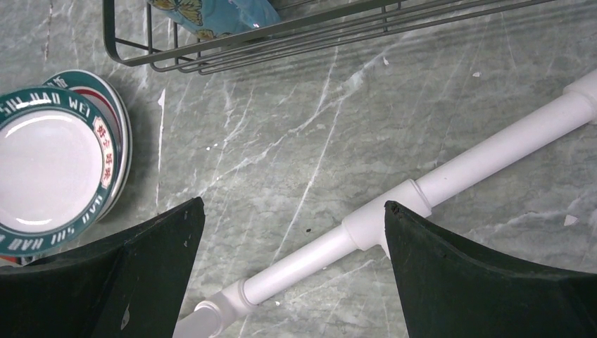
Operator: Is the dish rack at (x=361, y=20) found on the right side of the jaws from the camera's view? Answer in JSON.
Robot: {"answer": true}
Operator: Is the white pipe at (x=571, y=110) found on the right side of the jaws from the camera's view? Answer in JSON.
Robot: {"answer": true}
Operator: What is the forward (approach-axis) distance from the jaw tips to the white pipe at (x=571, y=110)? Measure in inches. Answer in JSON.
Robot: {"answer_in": 3.4}
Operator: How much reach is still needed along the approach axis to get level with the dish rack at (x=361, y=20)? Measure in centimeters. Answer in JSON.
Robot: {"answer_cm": 21.2}
